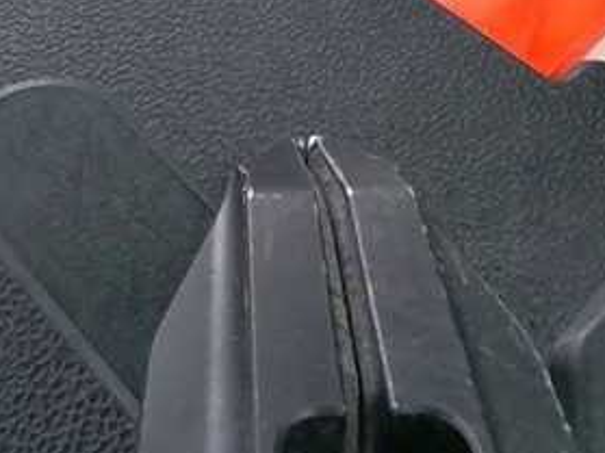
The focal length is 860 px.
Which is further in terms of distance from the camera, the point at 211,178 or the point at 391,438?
the point at 211,178

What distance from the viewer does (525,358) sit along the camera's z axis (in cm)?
6.7

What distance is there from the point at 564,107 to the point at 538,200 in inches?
0.63

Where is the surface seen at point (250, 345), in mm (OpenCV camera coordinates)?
(-4, 9, 64)

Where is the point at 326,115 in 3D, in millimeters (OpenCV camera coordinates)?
(3, -16, 123)

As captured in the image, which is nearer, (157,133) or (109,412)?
(109,412)

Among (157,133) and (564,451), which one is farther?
(157,133)

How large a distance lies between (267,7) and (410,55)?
0.96 inches

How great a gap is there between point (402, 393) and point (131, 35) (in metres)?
0.086

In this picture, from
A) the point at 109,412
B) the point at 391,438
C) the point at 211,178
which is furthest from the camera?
the point at 211,178

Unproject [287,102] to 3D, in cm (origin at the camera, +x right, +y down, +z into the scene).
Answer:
(-0.2, -1.8, 12.5)

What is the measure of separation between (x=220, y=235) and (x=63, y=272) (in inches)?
1.52

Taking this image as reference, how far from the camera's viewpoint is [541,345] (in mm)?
106

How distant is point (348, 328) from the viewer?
0.066m

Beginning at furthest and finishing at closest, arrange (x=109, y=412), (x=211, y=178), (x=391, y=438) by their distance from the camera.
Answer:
(x=211, y=178) > (x=109, y=412) > (x=391, y=438)

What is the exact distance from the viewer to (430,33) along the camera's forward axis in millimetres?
132

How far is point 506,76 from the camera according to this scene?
124mm

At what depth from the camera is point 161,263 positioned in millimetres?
110

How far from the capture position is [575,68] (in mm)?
128

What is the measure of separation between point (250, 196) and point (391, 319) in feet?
0.059

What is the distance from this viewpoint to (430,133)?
0.120 m

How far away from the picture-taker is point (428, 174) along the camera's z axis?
11.6 centimetres

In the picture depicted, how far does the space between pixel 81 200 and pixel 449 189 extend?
0.161 feet
